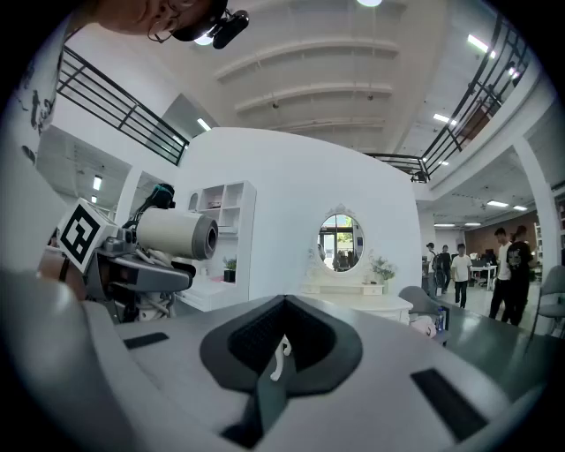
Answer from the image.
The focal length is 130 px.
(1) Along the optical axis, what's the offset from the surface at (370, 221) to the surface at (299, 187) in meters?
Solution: approx. 0.25 m
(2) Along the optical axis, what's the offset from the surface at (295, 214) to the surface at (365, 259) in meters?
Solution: approx. -0.28 m
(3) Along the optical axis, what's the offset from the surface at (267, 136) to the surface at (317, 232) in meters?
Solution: approx. -0.43 m
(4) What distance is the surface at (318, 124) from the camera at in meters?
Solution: approx. 3.61 m
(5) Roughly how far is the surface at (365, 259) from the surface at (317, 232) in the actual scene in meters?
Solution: approx. 0.53 m
